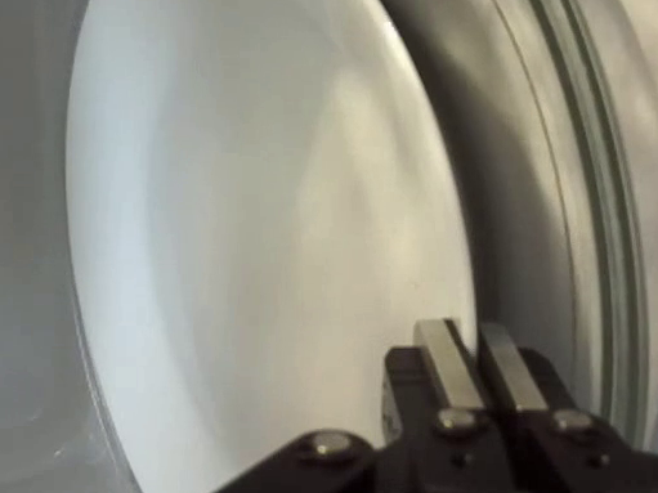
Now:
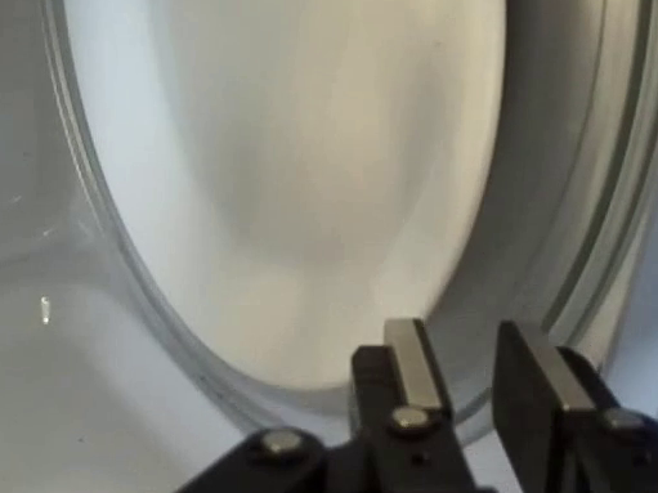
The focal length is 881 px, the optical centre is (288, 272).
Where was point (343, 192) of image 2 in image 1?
hidden
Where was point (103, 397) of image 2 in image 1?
out of view
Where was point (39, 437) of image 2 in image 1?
out of view
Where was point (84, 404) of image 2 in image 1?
out of view
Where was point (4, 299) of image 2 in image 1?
out of view
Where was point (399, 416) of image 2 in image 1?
on the gripper
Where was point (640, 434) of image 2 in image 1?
on the gripper
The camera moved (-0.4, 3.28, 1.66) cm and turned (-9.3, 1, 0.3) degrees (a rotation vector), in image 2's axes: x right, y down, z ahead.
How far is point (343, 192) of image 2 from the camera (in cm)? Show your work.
Same point in image 1: hidden, so can't triangulate
Depth by eye ≈ 21.7 cm
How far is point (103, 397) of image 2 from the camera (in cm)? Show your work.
Same point in image 1: out of view, so can't triangulate
Depth by eye ≈ 32.6 cm
